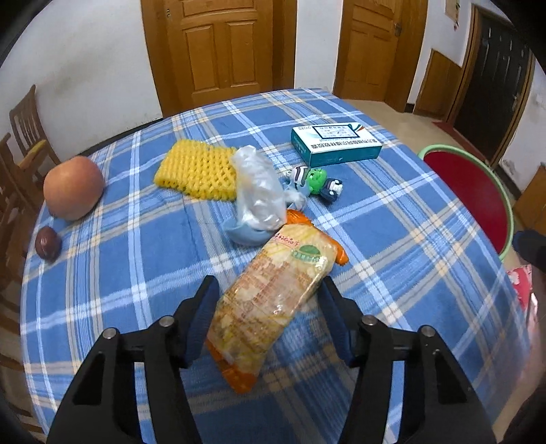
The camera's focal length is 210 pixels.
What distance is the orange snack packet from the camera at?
10.1 cm
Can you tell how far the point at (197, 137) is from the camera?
22.9 cm
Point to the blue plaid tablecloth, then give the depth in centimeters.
(130, 260), 13.6 cm
